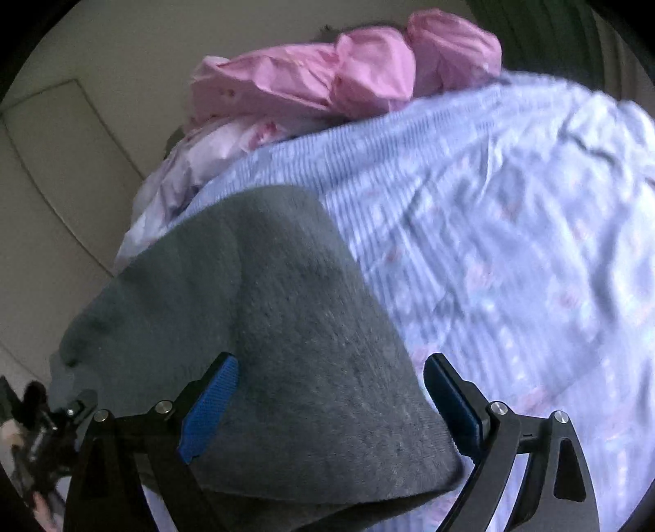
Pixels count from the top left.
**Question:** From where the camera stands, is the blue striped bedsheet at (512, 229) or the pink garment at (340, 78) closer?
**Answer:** blue striped bedsheet

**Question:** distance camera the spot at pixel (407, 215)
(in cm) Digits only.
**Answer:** 20.7

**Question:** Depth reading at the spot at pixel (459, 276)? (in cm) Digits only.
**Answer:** 15.1

